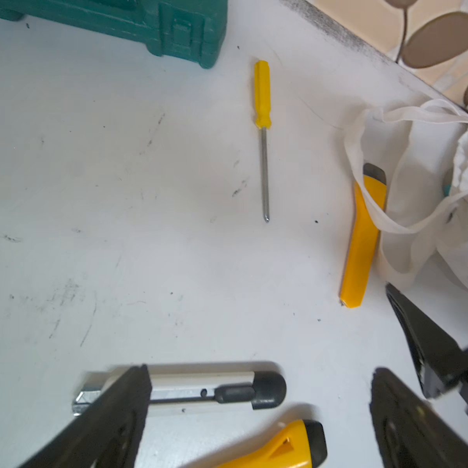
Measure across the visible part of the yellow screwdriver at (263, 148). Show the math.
Real size: about 16.3 cm
Endpoints: (261, 60), (266, 222)
Size in pixels = sqrt((266 - 261)^2 + (222 - 60)^2) = 162 px
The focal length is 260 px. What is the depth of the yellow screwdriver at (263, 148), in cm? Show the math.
Depth = focal length * real size / size in pixels = 260 * 16.3 / 162 = 26.2 cm
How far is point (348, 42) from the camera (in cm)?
35.0
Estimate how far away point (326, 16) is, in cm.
34.6
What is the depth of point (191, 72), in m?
0.271
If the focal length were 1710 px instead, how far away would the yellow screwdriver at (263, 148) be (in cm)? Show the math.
Depth = focal length * real size / size in pixels = 1710 * 16.3 / 162 = 172.1 cm
